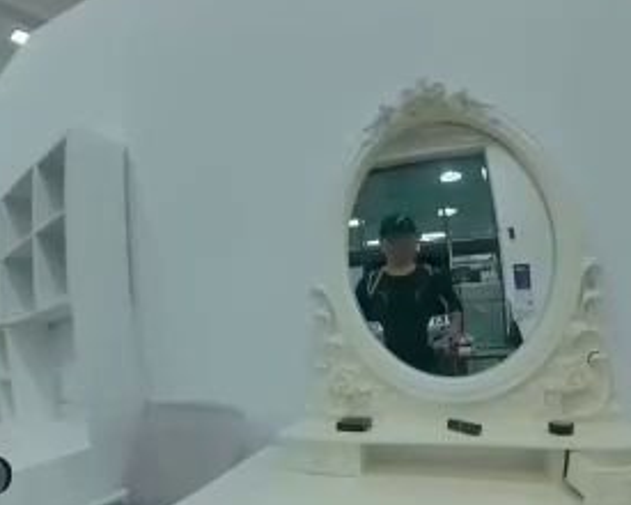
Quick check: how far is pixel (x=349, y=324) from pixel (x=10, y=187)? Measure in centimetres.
162.2

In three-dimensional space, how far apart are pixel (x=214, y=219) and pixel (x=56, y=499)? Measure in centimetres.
98.1

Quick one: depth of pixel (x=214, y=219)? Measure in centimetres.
103.7

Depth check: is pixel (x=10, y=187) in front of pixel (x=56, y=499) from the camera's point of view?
No

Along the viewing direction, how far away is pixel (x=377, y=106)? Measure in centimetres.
88.2

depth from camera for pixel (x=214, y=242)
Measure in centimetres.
102.1

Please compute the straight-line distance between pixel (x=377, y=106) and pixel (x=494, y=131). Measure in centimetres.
27.5

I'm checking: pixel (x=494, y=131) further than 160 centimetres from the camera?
No

